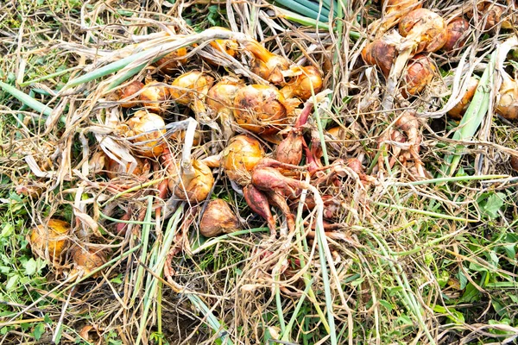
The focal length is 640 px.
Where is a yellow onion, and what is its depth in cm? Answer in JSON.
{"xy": [224, 102], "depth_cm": 99.2}
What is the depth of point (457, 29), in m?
1.04
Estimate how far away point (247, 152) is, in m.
0.96
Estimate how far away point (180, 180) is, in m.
0.95
